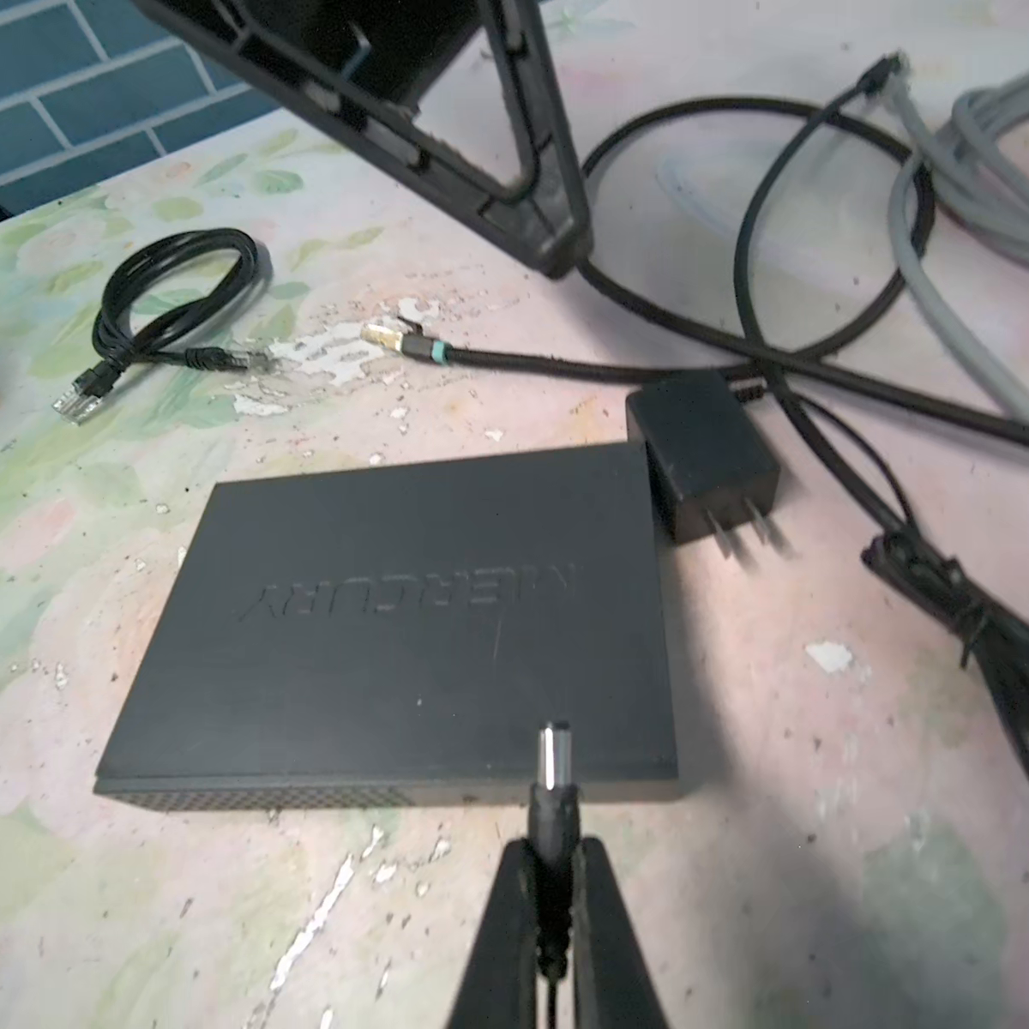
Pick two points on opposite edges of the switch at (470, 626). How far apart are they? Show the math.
Actual span ~ 15.9 cm
Edges: (150, 641), (664, 617)
Span in pixels = sqrt((664 - 150)**2 + (641 - 617)**2) = 515 px
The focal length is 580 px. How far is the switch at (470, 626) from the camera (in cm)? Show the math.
Distance from the camera = focal length * actual span / span in pixels = 580 * 15.9 / 515 = 17.9 cm
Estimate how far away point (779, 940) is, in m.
0.137
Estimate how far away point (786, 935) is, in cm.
13.7
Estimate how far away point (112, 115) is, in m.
0.477
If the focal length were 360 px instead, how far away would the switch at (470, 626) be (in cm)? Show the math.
Distance from the camera = focal length * actual span / span in pixels = 360 * 15.9 / 515 = 11.1 cm
